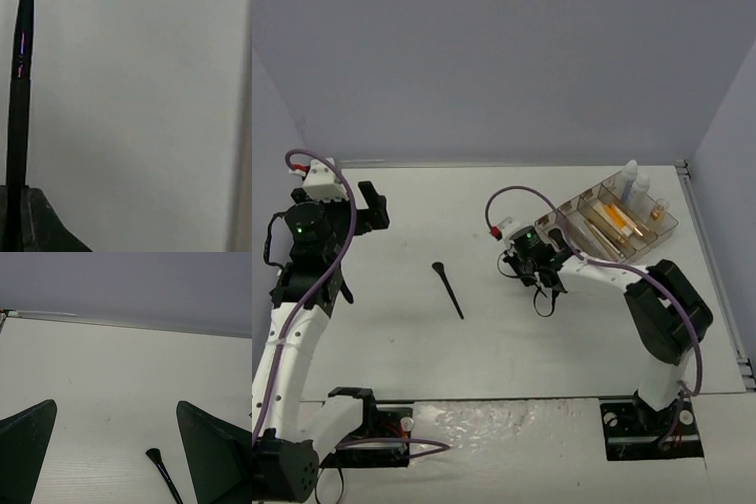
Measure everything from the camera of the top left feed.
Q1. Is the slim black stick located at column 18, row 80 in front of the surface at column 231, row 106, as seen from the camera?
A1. yep

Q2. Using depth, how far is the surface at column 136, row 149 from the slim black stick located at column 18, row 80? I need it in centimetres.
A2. about 5.4cm

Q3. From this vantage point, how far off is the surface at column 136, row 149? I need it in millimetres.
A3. about 198mm

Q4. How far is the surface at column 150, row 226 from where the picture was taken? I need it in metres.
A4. about 0.205m

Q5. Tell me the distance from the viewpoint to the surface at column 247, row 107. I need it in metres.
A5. about 0.215m

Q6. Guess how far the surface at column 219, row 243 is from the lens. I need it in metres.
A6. about 0.219m

